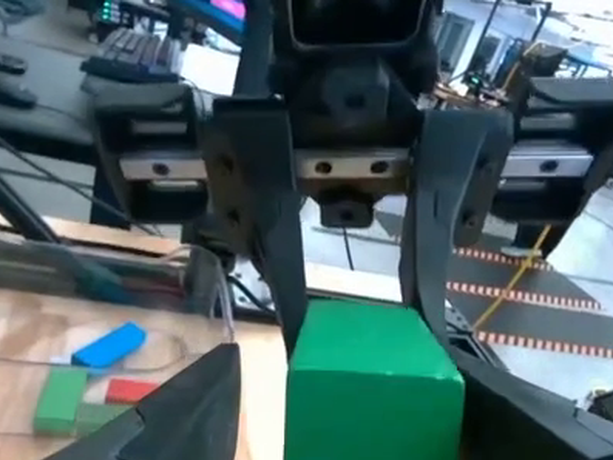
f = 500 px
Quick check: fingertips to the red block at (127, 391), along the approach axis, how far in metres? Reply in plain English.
Along the gripper's pointing direction, the red block at (127, 391) lies ahead of the fingertips by 0.285 m.

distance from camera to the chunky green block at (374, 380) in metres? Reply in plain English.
From the look of it, the chunky green block at (374, 380) is 0.083 m from the camera.

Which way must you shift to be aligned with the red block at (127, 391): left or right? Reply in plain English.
From the hand's current position, the red block at (127, 391) is to the left.

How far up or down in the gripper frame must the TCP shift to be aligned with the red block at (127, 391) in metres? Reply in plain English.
Viewed through the wrist-mounted camera, the red block at (127, 391) is displaced vertically from the gripper's boresight by 0.194 m down.

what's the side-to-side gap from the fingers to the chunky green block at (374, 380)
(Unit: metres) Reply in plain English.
Centering the tool tip on the chunky green block at (374, 380) calls for a sideways translation of 0.003 m right.

